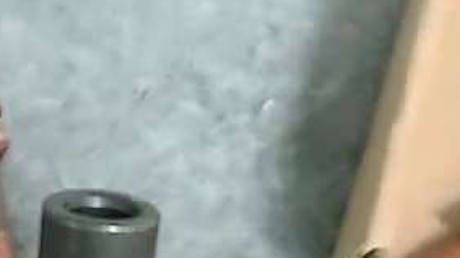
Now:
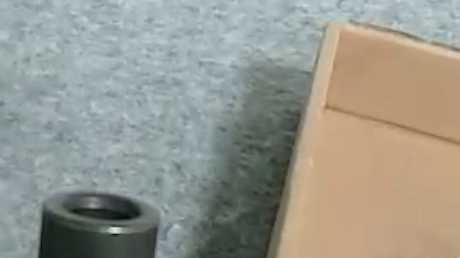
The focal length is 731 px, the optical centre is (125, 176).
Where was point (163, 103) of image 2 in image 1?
out of view
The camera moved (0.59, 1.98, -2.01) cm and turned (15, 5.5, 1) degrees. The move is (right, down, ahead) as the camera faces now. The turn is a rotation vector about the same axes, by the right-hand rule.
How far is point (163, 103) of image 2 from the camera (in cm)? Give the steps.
Match in image 1: out of view, so can't triangulate
Depth ≈ 30.1 cm
